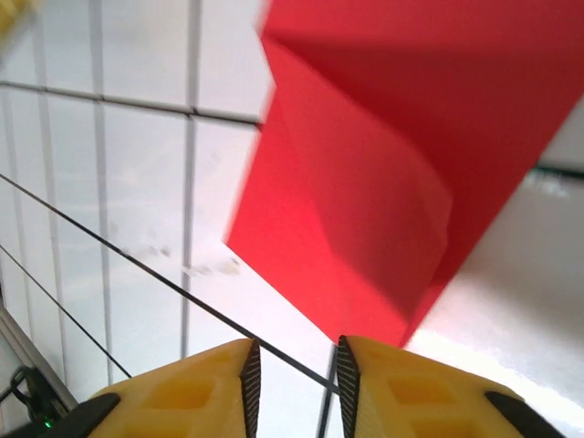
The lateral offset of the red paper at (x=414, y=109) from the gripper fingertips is four centimetres right.
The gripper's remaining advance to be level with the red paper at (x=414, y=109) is five centimetres.
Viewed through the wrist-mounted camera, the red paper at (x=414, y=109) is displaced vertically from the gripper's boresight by five centimetres up.
